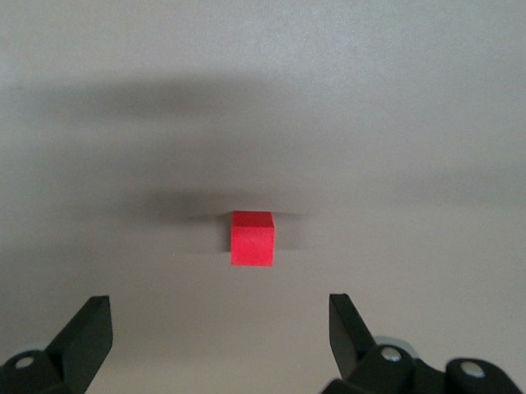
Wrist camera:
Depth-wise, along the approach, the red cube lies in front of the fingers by 13.6 cm.
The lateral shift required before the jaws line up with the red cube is 1.8 cm right.
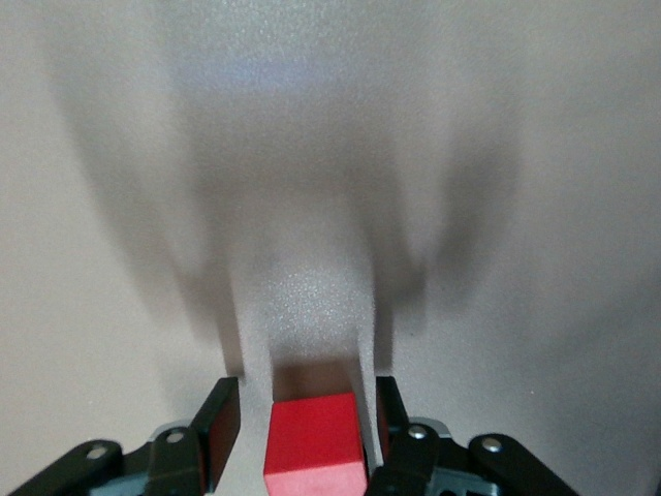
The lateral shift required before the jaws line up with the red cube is 0.5 cm right.
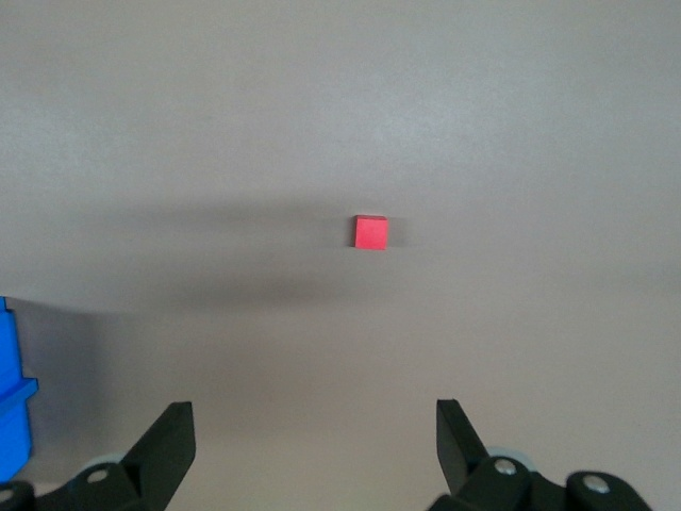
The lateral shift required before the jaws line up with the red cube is 4.8 cm right.
